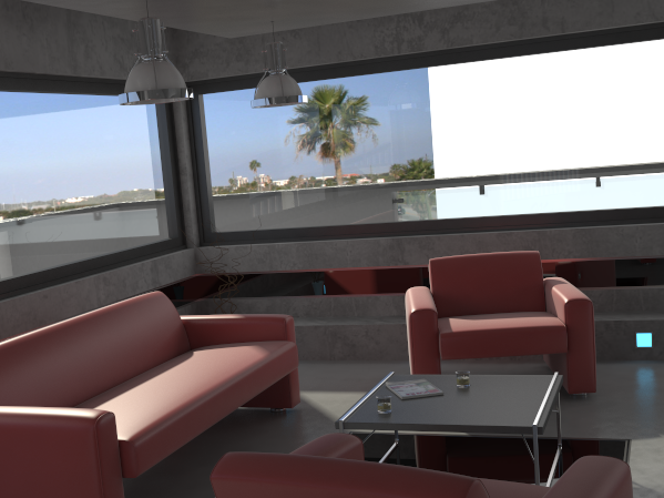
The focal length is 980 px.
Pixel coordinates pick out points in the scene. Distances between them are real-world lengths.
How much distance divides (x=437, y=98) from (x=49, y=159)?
3.22 m

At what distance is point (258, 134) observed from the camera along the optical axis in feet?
28.9

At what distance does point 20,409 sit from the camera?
4489mm

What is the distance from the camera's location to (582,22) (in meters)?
7.71

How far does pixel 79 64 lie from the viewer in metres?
7.25

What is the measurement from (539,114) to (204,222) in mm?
3088

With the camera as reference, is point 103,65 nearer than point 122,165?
Yes

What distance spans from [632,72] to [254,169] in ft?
10.6

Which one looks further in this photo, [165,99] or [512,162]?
[512,162]

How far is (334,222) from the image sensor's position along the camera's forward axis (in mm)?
8700

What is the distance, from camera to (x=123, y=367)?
19.4 feet

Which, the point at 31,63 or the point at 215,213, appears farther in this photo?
the point at 215,213

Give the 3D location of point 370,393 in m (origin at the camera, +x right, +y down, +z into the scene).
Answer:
(0.21, 0.78, 5.32)

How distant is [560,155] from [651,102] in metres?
0.77

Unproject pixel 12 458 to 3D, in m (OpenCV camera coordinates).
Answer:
(-1.48, 0.97, 4.43)

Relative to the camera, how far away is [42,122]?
702cm

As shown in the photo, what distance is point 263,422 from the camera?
6.49 m

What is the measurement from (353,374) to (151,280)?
188cm

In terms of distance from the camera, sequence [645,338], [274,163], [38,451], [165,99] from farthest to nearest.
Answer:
[274,163] → [645,338] → [165,99] → [38,451]

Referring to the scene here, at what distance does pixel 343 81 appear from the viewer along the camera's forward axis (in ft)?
28.0

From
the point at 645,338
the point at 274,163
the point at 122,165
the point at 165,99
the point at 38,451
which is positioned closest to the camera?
the point at 38,451

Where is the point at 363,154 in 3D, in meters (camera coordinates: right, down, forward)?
(0.26, -0.81, 8.55)

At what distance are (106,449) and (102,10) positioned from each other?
2.57 meters
